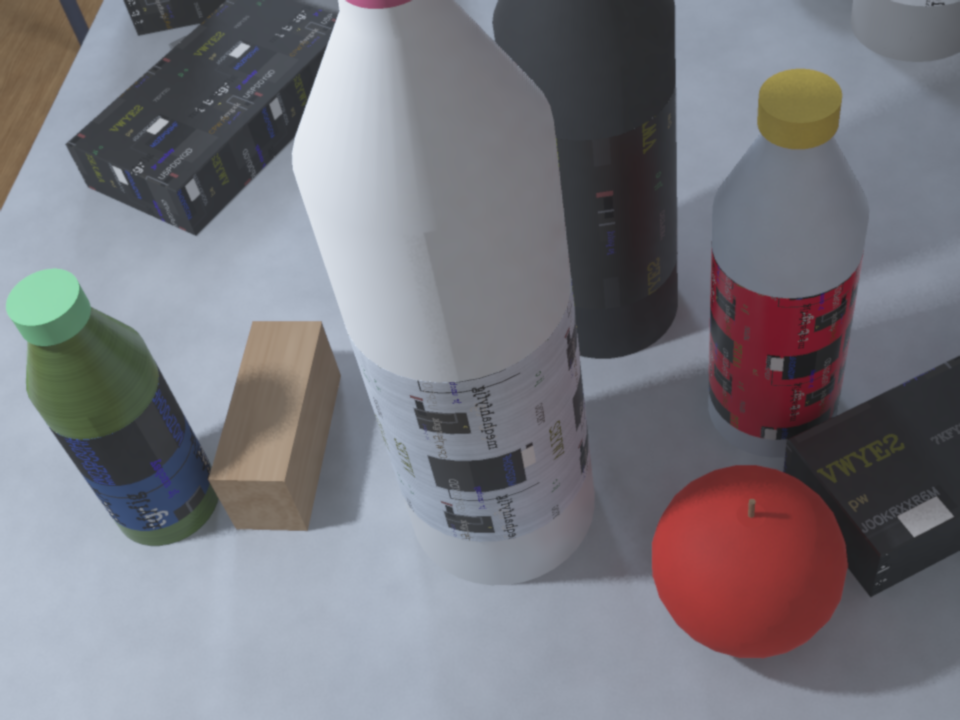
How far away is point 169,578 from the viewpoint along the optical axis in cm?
59.8

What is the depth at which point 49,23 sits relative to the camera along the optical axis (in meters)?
2.411

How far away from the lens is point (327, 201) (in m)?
0.399

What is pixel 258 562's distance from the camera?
0.597 meters

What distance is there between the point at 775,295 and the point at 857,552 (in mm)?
121

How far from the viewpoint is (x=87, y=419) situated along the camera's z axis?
0.527 m

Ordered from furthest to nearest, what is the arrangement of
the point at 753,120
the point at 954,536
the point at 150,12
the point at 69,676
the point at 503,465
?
the point at 150,12 → the point at 753,120 → the point at 69,676 → the point at 954,536 → the point at 503,465

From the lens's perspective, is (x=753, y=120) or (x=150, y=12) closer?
(x=753, y=120)

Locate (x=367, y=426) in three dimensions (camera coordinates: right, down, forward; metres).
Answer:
(-0.057, 0.034, 0.638)

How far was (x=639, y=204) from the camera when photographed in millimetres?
563

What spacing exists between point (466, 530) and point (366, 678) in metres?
0.082

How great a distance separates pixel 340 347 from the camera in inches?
26.47

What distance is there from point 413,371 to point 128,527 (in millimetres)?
220

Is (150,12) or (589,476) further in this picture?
(150,12)

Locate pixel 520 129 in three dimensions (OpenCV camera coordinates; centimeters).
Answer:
(1.3, -7.2, 39.6)

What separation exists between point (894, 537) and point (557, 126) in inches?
8.69

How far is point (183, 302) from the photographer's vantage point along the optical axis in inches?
27.85

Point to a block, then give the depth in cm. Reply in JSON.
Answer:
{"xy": [277, 426], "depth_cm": 58.9}
